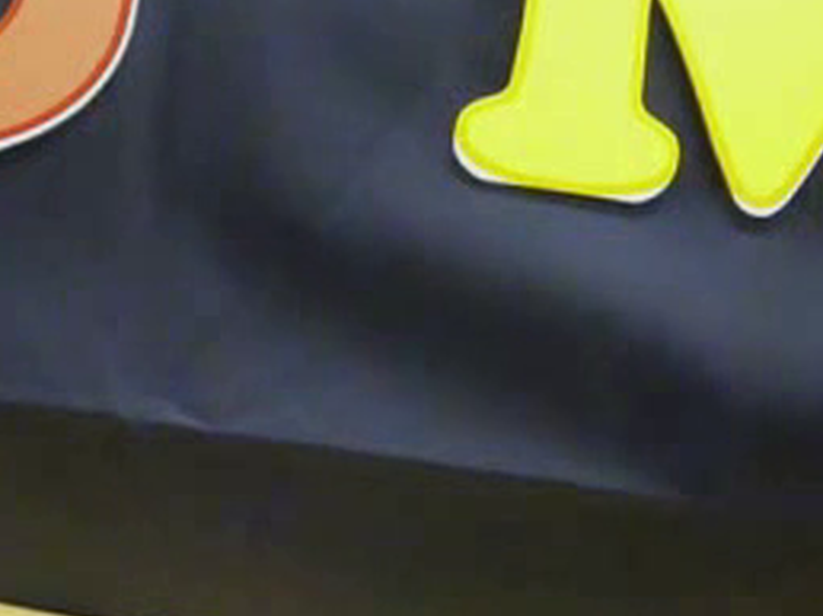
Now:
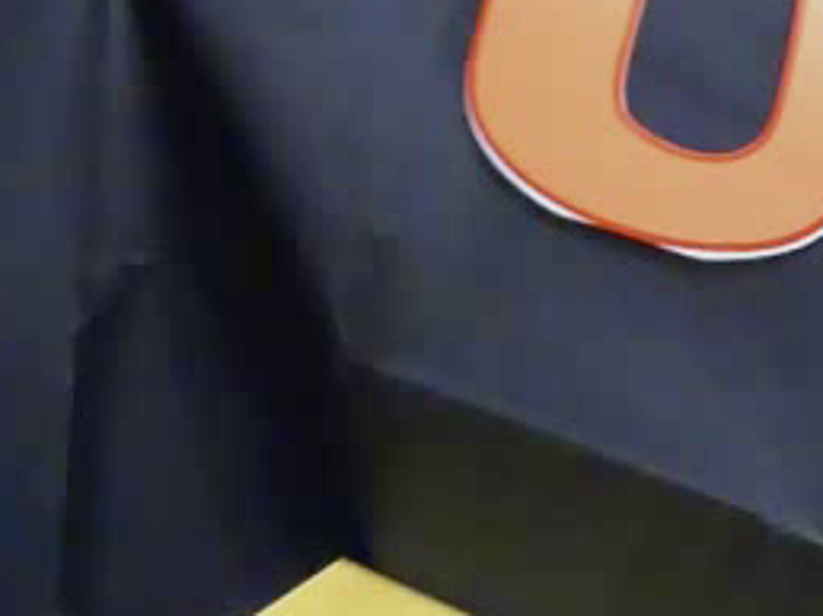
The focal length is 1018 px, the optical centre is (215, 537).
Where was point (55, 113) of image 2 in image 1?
out of view
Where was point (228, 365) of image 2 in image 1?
out of view
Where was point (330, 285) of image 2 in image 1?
out of view
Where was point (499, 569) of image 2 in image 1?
out of view
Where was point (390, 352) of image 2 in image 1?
out of view
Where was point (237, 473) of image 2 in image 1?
out of view
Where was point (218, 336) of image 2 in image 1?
out of view
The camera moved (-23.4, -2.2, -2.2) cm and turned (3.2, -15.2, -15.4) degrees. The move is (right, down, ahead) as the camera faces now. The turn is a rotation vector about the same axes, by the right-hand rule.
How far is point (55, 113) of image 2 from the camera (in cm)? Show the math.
In image 1: out of view, so can't triangulate
Estimated depth ~ 69.4 cm
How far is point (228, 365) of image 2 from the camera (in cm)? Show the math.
In image 1: out of view, so can't triangulate
Estimated depth ~ 78.9 cm
